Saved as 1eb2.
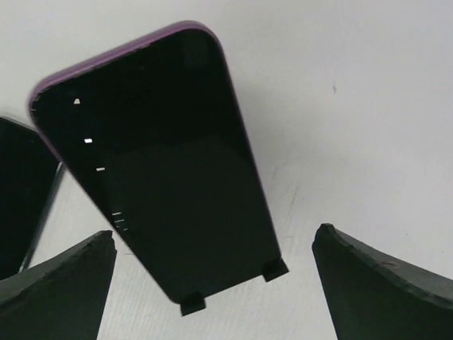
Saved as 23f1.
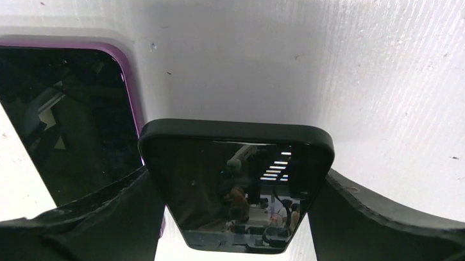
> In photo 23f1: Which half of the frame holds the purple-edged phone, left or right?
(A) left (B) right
(A) left
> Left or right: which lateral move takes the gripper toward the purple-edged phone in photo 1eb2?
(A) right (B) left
(B) left
